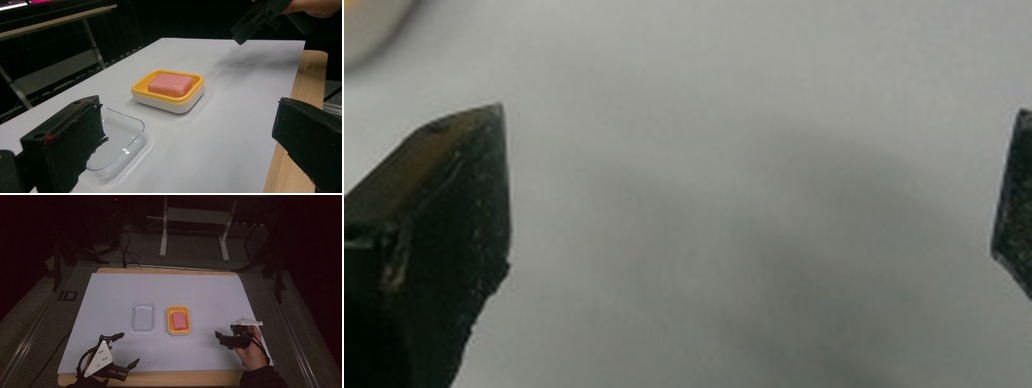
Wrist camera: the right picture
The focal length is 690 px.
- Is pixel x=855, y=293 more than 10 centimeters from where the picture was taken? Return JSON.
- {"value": true}
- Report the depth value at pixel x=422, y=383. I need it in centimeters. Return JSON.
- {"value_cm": 7.4}
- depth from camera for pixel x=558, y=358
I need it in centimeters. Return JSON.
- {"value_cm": 16.6}
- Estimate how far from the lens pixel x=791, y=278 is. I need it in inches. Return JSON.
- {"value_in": 6.7}
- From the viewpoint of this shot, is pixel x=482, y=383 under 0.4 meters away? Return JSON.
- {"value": true}
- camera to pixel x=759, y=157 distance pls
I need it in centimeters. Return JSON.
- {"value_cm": 18.3}
